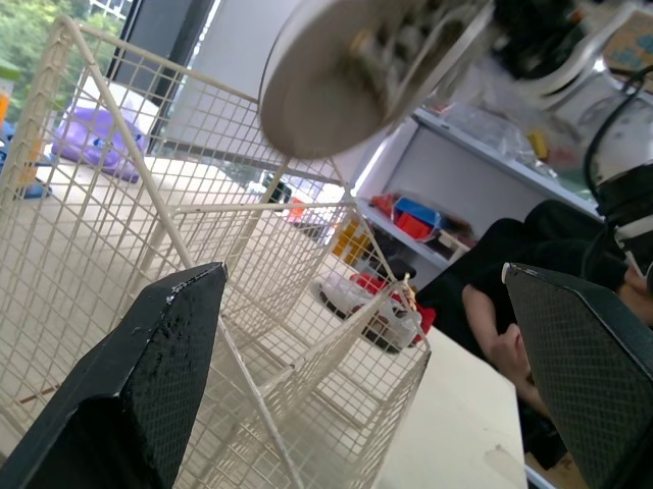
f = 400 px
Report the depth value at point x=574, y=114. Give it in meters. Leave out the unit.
0.307
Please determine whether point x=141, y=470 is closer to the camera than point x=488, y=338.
Yes.
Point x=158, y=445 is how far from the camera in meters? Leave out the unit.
0.064
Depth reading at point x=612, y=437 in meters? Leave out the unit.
0.063
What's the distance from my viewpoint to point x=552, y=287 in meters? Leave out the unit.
0.082
